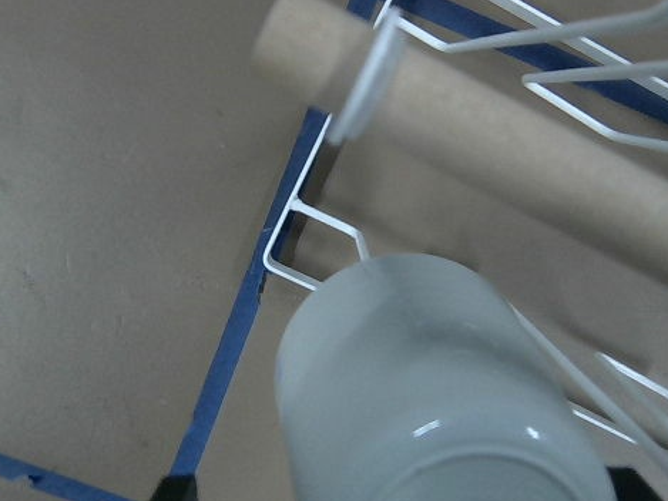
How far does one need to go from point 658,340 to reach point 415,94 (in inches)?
9.10

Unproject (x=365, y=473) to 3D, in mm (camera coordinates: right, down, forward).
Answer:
(5, 38, 113)

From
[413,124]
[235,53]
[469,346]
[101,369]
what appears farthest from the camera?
[101,369]

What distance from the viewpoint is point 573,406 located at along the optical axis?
0.272 metres

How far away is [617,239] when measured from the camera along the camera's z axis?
90mm

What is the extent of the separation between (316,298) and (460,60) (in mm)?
127

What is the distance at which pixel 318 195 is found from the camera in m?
0.260

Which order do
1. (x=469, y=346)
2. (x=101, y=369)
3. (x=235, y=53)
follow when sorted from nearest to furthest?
(x=469, y=346)
(x=235, y=53)
(x=101, y=369)

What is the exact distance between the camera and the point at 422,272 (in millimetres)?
169

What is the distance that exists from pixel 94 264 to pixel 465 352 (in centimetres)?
18.4

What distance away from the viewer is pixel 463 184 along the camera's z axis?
0.259 m

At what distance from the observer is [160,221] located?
0.859 ft

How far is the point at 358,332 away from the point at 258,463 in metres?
0.158

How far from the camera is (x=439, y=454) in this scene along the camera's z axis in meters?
0.110

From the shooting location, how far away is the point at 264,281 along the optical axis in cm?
26.6

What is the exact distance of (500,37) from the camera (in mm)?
248

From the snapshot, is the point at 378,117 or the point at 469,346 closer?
the point at 378,117

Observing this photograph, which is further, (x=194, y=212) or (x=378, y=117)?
(x=194, y=212)

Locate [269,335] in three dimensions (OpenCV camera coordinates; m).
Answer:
(-0.026, 0.035, 0.270)

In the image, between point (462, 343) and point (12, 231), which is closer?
point (462, 343)

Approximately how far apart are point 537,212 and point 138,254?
0.203 metres

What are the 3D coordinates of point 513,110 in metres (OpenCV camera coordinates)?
(0.024, -0.018, 0.086)

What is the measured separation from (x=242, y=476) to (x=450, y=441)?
0.190 m
